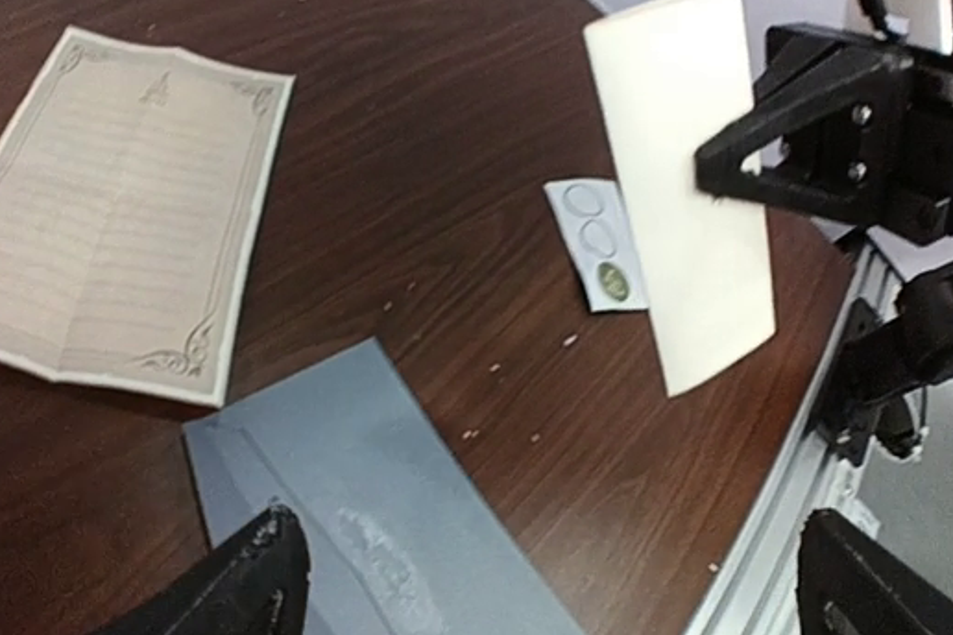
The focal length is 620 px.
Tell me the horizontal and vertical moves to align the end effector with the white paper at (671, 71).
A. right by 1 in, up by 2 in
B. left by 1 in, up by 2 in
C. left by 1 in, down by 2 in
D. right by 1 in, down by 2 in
A
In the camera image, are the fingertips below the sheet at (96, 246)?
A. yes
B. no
A
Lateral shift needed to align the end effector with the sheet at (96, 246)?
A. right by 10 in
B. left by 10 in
B
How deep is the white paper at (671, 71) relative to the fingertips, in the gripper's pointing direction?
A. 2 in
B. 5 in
B
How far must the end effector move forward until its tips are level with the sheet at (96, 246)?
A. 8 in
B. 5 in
A
